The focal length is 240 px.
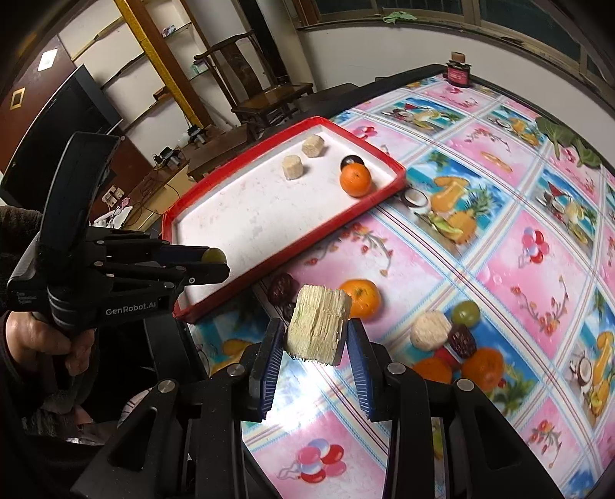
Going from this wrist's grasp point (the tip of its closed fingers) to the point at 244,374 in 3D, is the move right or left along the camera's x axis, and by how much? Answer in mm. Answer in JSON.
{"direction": "left", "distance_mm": 25}

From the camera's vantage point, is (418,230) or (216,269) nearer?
(216,269)

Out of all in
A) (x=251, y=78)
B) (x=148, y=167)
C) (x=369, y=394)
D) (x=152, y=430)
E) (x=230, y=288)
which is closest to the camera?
(x=152, y=430)

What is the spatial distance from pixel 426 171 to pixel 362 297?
19.5cm

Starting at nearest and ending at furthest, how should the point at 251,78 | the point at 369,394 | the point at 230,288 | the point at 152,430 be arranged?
the point at 152,430 < the point at 369,394 < the point at 230,288 < the point at 251,78

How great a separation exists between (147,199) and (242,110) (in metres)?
0.917

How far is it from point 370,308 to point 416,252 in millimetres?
80

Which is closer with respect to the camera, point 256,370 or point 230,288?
point 256,370

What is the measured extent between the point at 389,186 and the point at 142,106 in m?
2.083

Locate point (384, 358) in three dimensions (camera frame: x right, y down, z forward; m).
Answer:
(0.027, 0.036, 0.083)

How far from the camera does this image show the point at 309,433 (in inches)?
6.34

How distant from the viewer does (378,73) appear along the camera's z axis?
4.031 ft

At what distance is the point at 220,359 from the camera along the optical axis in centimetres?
21.1

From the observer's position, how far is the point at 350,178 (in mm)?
240

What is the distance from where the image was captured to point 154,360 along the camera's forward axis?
231 millimetres

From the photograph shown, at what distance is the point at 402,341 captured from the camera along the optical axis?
0.593 ft

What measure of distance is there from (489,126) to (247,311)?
0.478m

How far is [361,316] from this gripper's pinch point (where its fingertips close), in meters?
0.064

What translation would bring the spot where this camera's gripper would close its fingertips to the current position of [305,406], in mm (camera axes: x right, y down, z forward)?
(-8, 84, 45)

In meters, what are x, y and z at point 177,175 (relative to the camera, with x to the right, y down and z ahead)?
(-0.972, -0.633, 1.411)

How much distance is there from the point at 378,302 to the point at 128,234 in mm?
223

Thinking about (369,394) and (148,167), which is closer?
(369,394)

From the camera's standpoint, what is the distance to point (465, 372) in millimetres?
136

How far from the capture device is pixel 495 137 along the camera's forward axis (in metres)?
0.259

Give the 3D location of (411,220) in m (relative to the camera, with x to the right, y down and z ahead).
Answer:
(0.103, -0.046, 0.233)

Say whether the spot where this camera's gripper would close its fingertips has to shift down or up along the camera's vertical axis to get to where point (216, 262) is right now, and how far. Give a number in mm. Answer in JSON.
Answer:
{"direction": "up", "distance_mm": 38}

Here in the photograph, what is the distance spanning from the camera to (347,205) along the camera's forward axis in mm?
259
